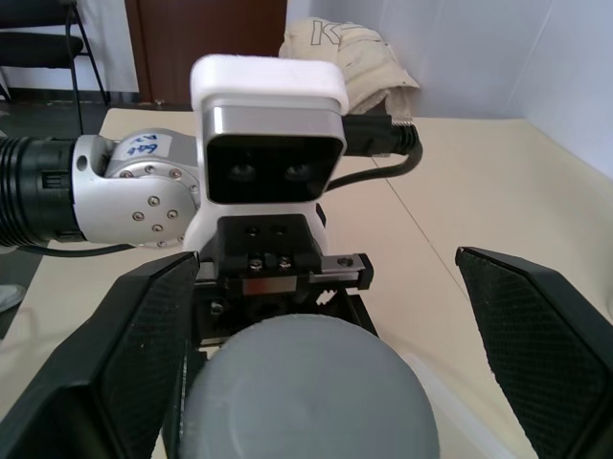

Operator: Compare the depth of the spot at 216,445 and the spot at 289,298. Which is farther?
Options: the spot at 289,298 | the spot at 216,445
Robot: the spot at 289,298
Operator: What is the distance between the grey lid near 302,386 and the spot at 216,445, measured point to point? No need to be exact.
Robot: 18 millimeters.
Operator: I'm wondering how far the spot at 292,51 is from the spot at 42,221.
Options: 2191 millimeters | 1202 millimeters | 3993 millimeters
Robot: 1202 millimeters
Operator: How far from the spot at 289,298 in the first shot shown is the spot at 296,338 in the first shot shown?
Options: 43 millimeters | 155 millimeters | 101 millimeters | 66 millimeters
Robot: 66 millimeters
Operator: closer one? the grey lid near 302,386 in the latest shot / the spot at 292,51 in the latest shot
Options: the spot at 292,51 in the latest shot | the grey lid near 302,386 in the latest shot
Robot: the grey lid near 302,386 in the latest shot
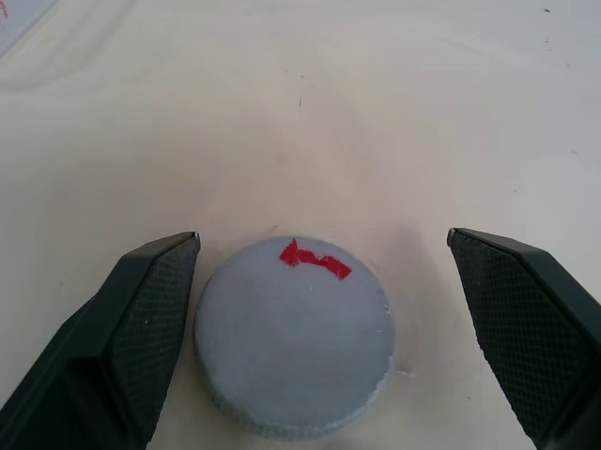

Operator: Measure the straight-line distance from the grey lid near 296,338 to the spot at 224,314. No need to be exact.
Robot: 17 millimeters.
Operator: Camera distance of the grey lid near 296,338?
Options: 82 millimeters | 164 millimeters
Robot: 82 millimeters
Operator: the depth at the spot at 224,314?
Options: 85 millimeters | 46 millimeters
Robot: 85 millimeters
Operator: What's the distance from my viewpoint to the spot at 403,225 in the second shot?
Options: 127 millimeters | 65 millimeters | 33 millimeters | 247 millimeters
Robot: 127 millimeters
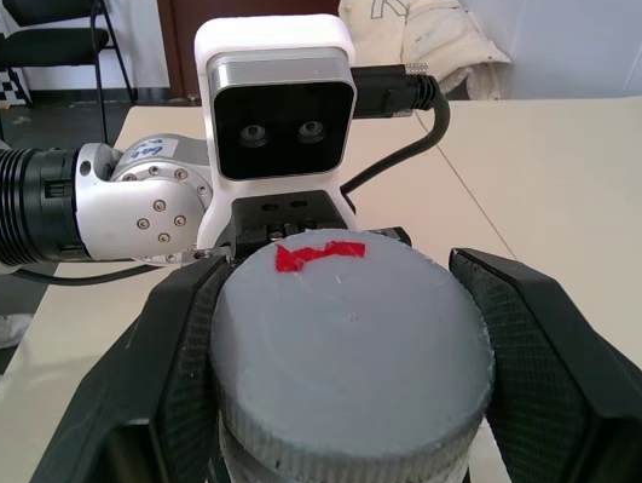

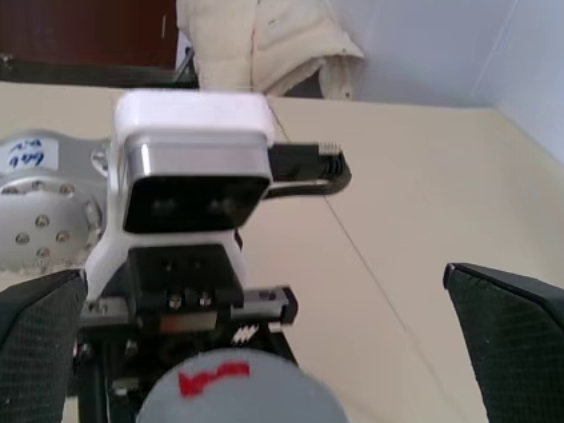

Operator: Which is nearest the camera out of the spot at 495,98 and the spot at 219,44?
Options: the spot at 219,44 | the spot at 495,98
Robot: the spot at 495,98
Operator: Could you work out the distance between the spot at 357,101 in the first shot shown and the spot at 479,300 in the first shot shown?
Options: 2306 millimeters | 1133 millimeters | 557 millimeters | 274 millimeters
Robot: 1133 millimeters
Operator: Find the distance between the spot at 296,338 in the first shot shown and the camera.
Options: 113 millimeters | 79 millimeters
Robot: 79 millimeters
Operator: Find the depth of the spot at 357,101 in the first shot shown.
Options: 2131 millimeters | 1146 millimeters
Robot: 1146 millimeters
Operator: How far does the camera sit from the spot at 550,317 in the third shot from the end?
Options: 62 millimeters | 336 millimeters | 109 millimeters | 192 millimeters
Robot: 62 millimeters
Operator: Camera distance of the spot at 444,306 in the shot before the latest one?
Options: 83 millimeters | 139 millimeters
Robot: 83 millimeters
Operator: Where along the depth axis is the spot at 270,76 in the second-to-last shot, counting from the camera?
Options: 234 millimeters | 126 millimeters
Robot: 126 millimeters
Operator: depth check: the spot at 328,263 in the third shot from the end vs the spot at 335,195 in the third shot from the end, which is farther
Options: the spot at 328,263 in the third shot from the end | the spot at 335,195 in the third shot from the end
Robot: the spot at 335,195 in the third shot from the end
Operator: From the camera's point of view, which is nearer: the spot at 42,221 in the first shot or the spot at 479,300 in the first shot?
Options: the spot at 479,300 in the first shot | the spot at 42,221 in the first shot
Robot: the spot at 479,300 in the first shot
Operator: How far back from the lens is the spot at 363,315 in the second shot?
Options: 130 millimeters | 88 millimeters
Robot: 88 millimeters
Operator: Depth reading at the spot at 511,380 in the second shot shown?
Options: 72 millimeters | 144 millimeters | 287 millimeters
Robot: 72 millimeters
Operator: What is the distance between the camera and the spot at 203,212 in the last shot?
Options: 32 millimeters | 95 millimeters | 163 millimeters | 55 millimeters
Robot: 163 millimeters
